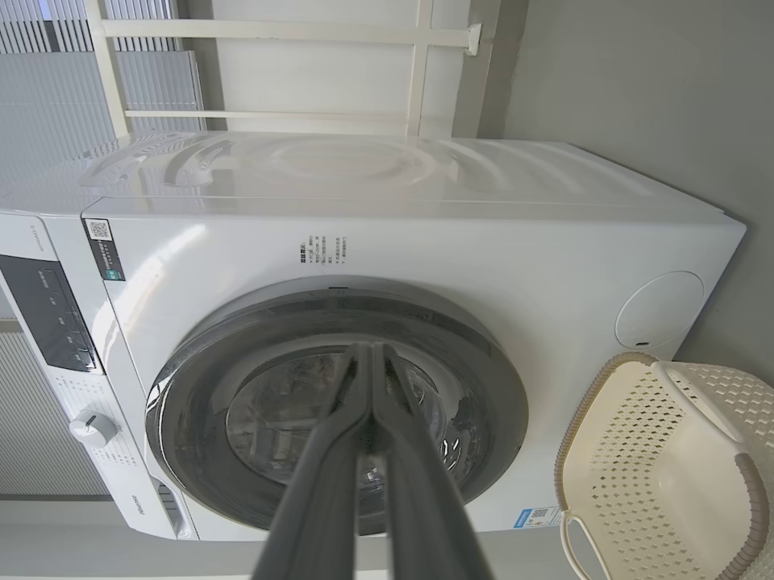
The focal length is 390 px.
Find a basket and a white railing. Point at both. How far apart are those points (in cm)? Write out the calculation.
Basket: at (709, 490), depth ≈ 47.0 cm
White railing: at (418, 35), depth ≈ 99.2 cm
Gap in the image plane ≈ 95.0 cm
Depth gap = 99.2 - 47.0 = 52.2 cm
Straight-line distance = √(gap in the image plane² + depth gap²) = √(95.0² + 52.2²) = 108.4 cm
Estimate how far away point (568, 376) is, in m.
0.50
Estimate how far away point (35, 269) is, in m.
0.38
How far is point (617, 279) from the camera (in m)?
0.42
